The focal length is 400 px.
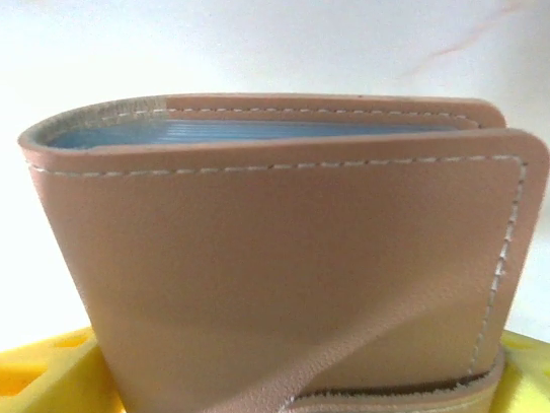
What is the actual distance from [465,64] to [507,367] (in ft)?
0.223

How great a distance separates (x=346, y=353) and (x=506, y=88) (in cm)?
7.6

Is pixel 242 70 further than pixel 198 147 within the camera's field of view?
Yes

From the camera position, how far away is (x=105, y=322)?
67mm

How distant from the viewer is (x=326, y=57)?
3.88 inches

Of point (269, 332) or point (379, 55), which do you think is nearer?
point (269, 332)

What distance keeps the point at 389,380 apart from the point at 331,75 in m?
0.071

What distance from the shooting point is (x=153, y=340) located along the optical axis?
0.219 feet

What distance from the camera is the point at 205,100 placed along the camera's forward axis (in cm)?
6.7

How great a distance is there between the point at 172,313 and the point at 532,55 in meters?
0.097

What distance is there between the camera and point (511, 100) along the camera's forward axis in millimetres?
96

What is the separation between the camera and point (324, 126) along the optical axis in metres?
0.064

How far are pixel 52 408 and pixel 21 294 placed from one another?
0.105m

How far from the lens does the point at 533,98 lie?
95 millimetres

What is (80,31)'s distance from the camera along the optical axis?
0.348 feet

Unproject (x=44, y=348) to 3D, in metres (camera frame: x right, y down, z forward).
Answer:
(-0.045, 0.027, 0.078)

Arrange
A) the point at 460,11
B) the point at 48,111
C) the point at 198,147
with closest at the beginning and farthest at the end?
the point at 198,147, the point at 460,11, the point at 48,111

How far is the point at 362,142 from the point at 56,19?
98 millimetres

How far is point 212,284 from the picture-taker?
61 millimetres

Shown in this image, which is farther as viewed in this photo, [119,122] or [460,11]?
[460,11]

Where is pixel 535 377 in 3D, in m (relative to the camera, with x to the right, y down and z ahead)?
(0.043, 0.028, 0.064)

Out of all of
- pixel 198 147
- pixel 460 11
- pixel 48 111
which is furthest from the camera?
pixel 48 111

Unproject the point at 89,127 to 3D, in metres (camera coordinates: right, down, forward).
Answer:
(-0.031, -0.013, 0.068)
